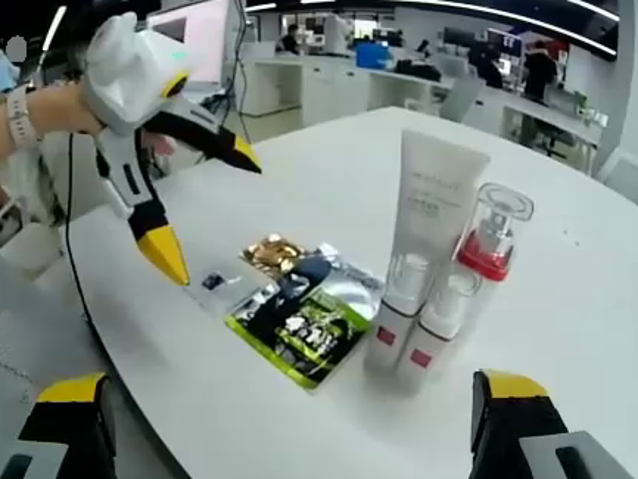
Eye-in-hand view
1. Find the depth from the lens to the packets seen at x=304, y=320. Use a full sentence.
As far as I can tell, the packets seen at x=304, y=320 are 29.6 cm from the camera.
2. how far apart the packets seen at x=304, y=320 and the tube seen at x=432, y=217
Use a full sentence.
As the crow flies, the packets seen at x=304, y=320 to the tube seen at x=432, y=217 is 16.1 cm.
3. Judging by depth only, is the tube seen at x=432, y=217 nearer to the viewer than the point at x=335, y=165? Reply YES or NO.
YES
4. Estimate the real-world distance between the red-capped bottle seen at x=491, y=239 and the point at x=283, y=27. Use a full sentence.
A string stretched from the red-capped bottle seen at x=491, y=239 to the point at x=283, y=27 would measure 582.6 cm.
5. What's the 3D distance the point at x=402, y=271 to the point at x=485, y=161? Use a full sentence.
Going straight from the point at x=402, y=271 to the point at x=485, y=161 covers 8.9 cm.
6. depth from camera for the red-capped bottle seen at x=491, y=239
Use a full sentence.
The estimated depth of the red-capped bottle seen at x=491, y=239 from the camera is 17.8 cm.
